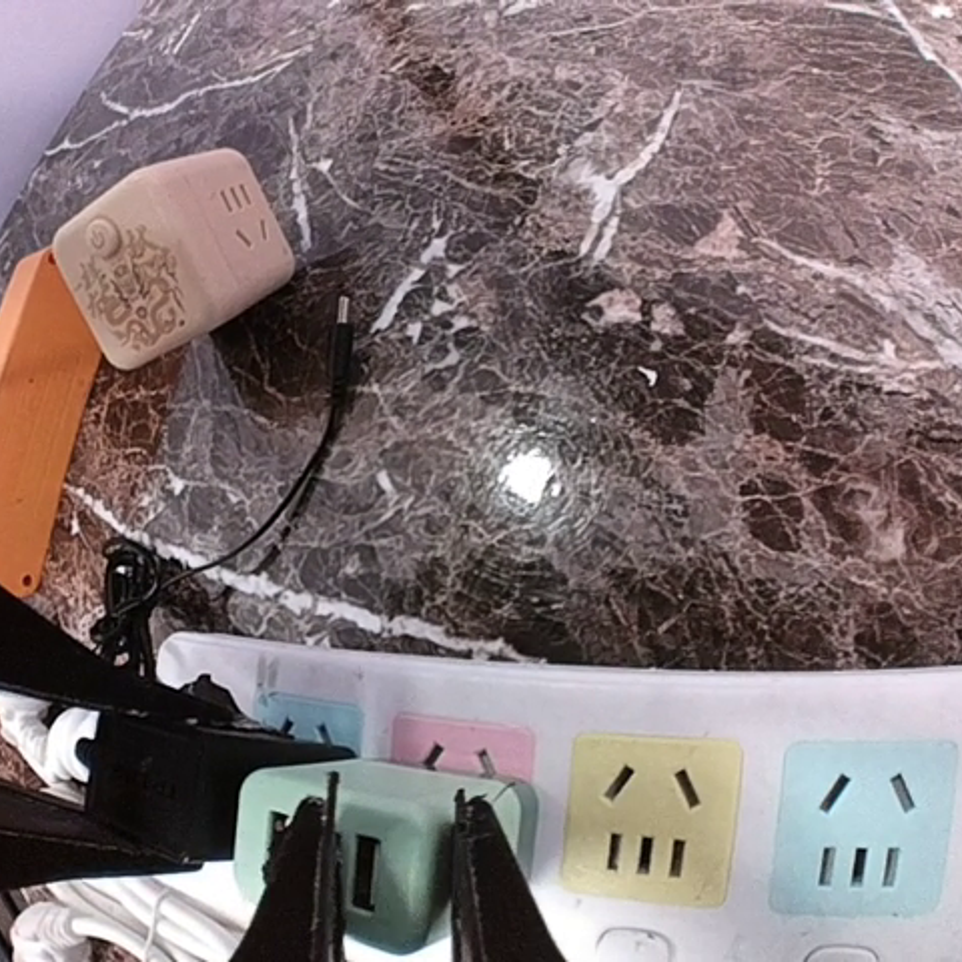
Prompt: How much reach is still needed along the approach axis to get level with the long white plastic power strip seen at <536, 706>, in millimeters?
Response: 38 mm

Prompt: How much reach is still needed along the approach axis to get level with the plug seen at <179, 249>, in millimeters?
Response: 140 mm

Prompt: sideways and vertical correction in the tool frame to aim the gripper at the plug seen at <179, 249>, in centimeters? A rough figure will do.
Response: 7 cm left, then 7 cm up

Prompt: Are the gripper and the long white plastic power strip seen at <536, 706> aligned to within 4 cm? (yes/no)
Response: Yes

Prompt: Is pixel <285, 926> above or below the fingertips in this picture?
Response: Below

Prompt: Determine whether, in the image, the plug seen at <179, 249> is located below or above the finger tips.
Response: Above

